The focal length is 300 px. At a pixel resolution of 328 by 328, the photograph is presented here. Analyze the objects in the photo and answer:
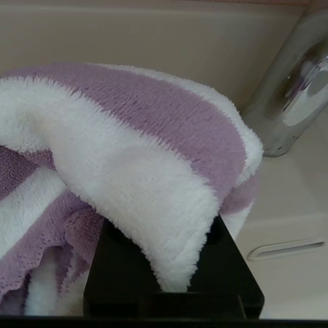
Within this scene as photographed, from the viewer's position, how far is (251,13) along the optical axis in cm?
23.6

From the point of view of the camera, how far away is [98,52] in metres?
0.231

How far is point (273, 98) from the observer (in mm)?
226

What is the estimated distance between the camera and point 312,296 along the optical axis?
11.19 inches

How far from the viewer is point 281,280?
0.259 metres

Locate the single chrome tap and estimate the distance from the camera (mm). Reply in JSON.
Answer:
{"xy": [309, 86], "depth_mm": 209}

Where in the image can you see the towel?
(90, 182)

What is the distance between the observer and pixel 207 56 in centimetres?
26.0

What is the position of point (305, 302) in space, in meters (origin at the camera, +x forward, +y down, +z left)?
(0.284, 0.127, -0.128)

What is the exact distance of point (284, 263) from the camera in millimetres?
248

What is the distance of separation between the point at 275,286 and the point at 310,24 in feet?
0.663

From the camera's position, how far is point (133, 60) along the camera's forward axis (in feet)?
0.805

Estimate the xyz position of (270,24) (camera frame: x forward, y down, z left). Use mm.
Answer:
(234, -105, -79)

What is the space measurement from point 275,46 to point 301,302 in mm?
225
